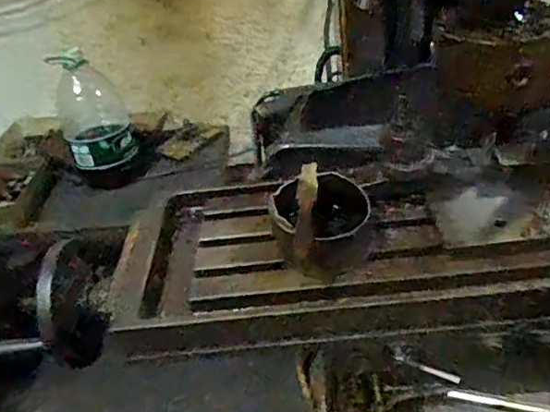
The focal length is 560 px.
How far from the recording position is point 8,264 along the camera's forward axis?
161.6 centimetres

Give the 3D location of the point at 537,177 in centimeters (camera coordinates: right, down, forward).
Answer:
(30.0, -3.2, 62.8)

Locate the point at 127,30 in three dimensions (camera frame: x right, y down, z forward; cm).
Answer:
(-48.2, -57.3, 186.1)

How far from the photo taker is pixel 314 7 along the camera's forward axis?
1.705m

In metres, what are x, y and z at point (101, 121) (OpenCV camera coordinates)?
(-0.488, -0.238, 1.606)

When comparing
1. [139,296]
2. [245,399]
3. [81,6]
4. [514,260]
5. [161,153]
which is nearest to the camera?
[514,260]

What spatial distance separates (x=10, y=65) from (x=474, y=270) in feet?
5.918

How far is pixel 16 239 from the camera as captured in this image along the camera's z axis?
5.279ft

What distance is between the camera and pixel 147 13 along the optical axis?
6.009 feet

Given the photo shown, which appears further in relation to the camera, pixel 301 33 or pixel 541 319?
pixel 301 33

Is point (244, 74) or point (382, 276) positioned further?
point (244, 74)

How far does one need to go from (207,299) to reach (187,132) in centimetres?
113.7

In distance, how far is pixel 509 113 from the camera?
629mm

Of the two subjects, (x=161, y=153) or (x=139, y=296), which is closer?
(x=139, y=296)

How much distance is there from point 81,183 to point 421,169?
1.232m

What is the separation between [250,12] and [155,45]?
34.2cm

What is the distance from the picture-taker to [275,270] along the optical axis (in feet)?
1.974

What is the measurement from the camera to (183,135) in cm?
166.8

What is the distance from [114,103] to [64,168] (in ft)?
0.797

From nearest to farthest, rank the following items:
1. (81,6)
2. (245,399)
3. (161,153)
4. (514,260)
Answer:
(514,260) < (245,399) < (161,153) < (81,6)

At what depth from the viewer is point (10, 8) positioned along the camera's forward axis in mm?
1823

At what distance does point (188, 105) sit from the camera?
6.580 feet

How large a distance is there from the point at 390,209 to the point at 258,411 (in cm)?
92.8
